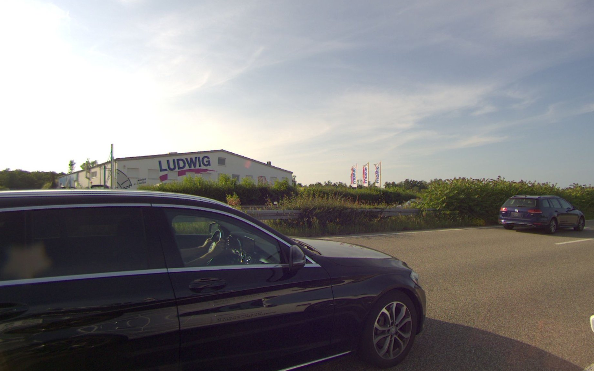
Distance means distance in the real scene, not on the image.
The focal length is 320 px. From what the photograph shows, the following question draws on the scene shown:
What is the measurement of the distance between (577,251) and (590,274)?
9.79 feet

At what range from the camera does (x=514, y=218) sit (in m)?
11.7

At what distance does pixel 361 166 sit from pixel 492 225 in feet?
133

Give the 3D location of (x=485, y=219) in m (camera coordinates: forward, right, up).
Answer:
(12.39, 7.33, -1.29)

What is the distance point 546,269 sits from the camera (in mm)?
6249

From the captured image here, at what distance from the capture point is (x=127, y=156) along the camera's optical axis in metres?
41.9

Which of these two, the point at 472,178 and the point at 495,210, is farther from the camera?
the point at 472,178

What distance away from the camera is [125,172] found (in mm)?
41825

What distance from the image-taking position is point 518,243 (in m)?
9.44

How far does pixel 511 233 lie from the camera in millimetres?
11656

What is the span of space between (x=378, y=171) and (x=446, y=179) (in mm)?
36816

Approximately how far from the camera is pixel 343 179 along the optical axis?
3569 cm

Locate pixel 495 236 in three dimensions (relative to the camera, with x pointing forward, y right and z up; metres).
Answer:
(10.75, 6.69, -1.65)

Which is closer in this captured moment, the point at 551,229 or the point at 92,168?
the point at 551,229

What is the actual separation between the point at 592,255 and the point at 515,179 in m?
12.6

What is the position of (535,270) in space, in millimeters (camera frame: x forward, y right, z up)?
(6231, 4659, -1594)

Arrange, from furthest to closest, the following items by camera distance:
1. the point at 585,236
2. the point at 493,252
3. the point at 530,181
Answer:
the point at 530,181 > the point at 585,236 > the point at 493,252

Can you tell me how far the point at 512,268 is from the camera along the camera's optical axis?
630cm

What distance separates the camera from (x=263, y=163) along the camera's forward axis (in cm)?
5696

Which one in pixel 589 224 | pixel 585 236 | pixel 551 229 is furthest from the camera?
pixel 589 224

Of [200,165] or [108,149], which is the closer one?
[108,149]

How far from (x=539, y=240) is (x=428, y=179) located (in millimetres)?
6608

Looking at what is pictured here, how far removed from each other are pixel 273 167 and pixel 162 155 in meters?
19.9
